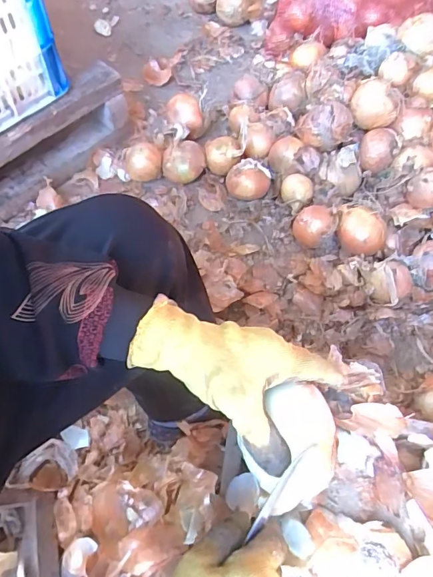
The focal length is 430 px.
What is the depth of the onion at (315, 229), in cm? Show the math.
Edge pixels: (313, 204), (313, 248)
True span ≈ 8.3 cm
Apparent span = 248 - 204 = 44 px
Distance = focal length × true span / apparent span = 430 × 8.3 / 44 = 81.1 cm
